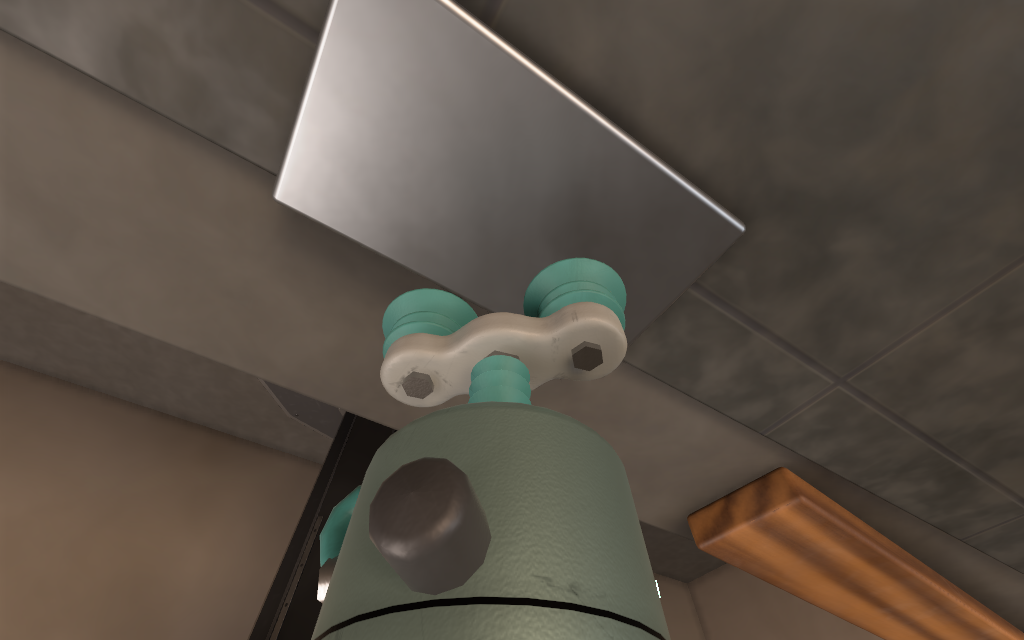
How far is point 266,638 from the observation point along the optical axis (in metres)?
0.623

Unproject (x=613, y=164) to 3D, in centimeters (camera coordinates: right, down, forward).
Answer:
(4.4, -6.8, 17.7)

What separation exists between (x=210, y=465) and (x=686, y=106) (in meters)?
1.733

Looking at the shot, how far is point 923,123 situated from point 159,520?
1743 mm

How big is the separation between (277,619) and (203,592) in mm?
773

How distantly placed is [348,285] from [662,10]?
0.649ft

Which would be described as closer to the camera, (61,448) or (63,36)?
(63,36)

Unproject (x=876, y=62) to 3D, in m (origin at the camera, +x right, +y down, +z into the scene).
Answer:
(0.151, -0.107, 0.168)

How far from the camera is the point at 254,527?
132.5 cm

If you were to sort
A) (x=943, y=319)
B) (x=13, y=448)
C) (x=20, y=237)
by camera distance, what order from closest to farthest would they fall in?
1. (x=20, y=237)
2. (x=943, y=319)
3. (x=13, y=448)

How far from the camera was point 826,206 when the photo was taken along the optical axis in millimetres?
203

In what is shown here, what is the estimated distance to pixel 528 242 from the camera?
19.8cm

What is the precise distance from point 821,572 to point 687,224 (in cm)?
39.3

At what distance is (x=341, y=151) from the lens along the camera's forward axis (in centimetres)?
17.3

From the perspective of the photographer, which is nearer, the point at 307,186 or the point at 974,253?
the point at 307,186

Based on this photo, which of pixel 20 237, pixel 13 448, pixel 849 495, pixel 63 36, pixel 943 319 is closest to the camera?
pixel 63 36

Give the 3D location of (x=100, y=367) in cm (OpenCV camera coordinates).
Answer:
(-131.0, 15.1, 129.4)

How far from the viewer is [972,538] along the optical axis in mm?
396

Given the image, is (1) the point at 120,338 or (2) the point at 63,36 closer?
(2) the point at 63,36

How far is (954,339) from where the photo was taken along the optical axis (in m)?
0.253

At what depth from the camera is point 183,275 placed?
22.9 centimetres

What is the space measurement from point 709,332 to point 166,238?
310 millimetres

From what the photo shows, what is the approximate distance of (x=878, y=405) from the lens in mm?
287
